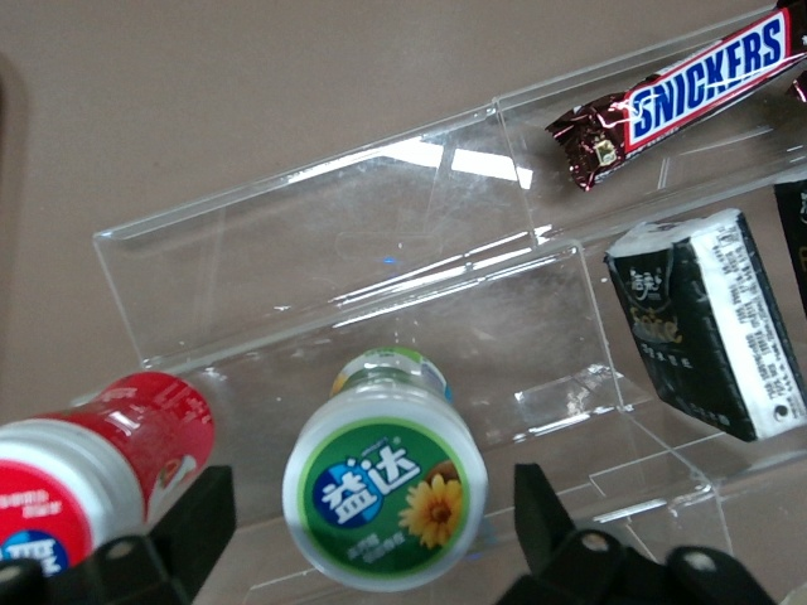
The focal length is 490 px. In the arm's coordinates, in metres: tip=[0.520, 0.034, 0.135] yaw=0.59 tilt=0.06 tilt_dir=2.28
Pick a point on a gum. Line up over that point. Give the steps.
Gum: at (385, 501)
Spot straight below the gripper: (378, 470)
Error right in the picture ≈ 0.003 m
Error up in the picture ≈ 0.003 m
Picture right, in the arm's axes = (cos(yaw), sin(yaw)) = (cos(0.59), sin(0.59)) = (0.831, 0.556)
Picture up, in the arm's axes = (-sin(yaw), cos(yaw)) = (-0.556, 0.831)
Move = error right × picture right + error up × picture up = 0.003 × (0.831, 0.556) + 0.003 × (-0.556, 0.831) = (0.001, 0.004) m
Goal = tip + move = (0.520, 0.034) + (0.001, 0.004) = (0.521, 0.038) m
Length of the move = √(0.001² + 0.004²) = 0.004 m
Lined up already (within 0.02 m)? 0.004 < 0.02, so yes
